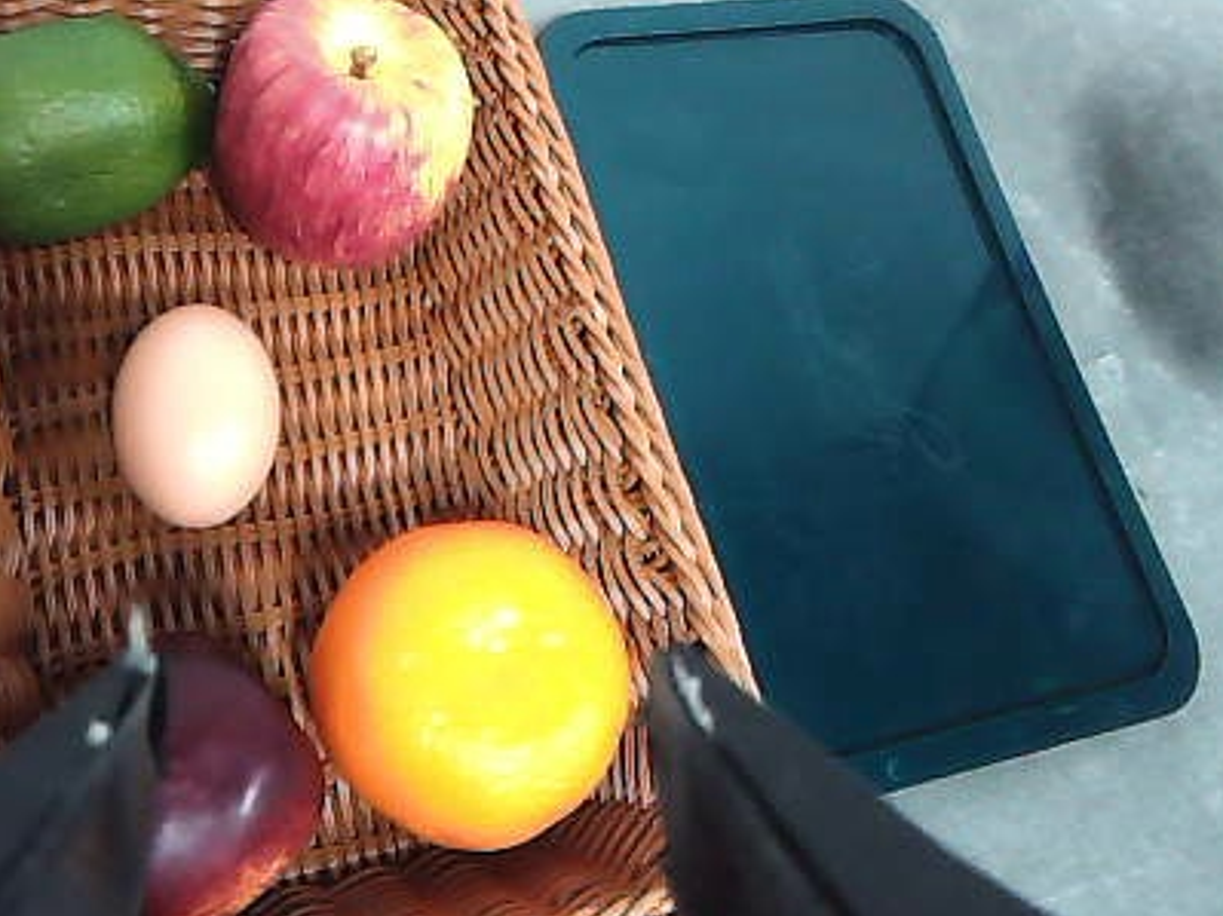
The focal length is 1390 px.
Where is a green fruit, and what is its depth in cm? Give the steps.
Position in the image: (47, 130)
Edges: (31, 29), (77, 232)
Size in pixels = √((77 − 31)² + (232 − 29)²) = 208 px
True size ≈ 5.3 cm
Distance = focal length × true size / size in pixels = 1390 × 5.3 / 208 = 35.4 cm
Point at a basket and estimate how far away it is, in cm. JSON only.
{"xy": [461, 381], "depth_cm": 41.3}
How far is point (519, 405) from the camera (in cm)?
39.4
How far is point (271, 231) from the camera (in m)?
0.386
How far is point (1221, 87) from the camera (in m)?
0.566
